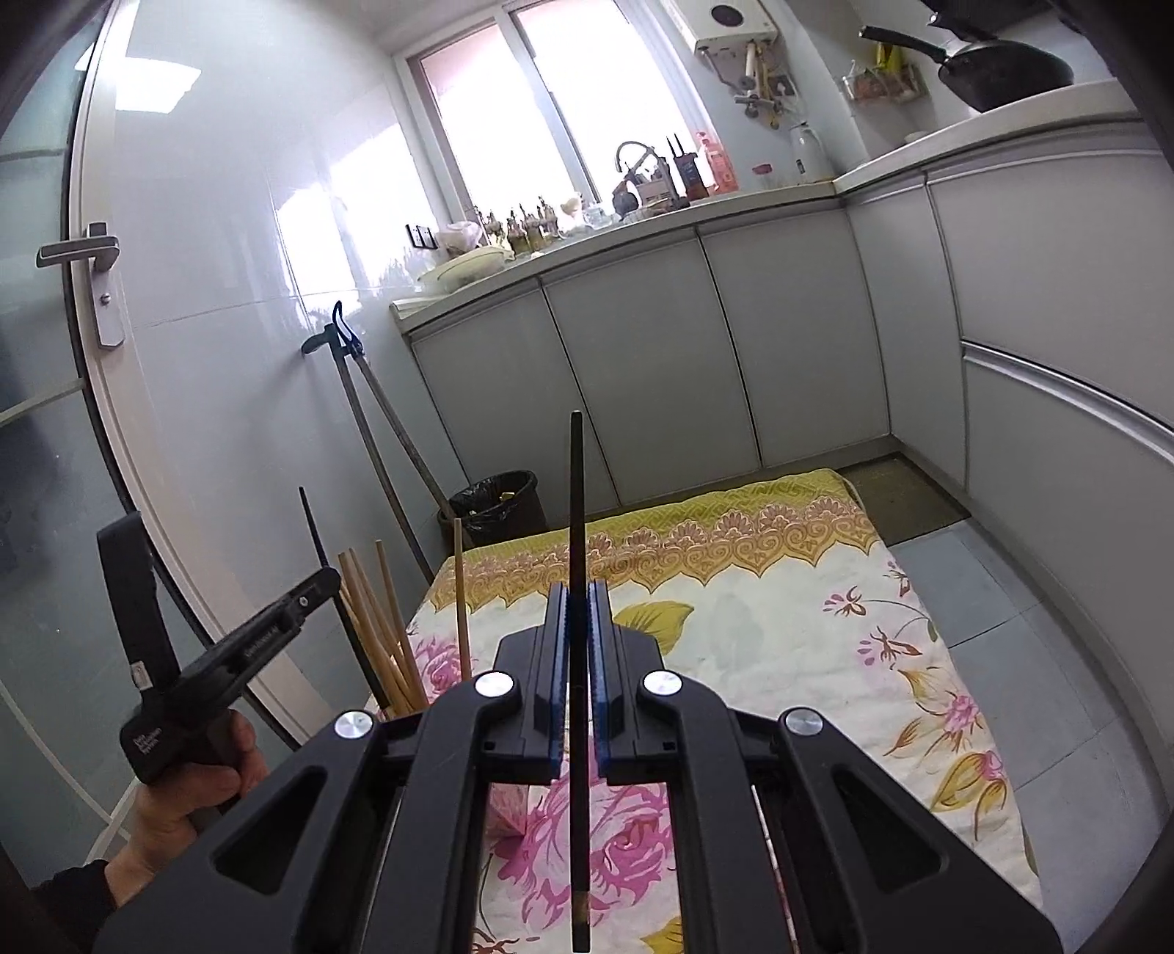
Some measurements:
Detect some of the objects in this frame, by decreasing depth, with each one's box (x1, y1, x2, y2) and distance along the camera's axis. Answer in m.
pink plastic bottle: [695, 131, 739, 194], 1.272 m
black trash can: [437, 470, 549, 555], 0.960 m
dark floor mat: [838, 455, 969, 546], 0.884 m

